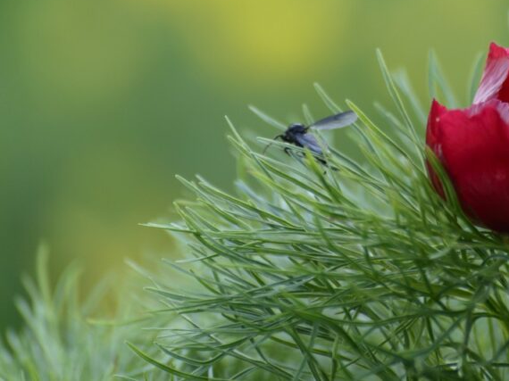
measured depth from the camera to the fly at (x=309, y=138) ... 36.3 centimetres
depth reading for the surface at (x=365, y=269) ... 33.8 centimetres
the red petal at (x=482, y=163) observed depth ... 32.3 centimetres
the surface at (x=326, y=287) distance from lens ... 34.7 centimetres
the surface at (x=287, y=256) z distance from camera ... 35.5 centimetres
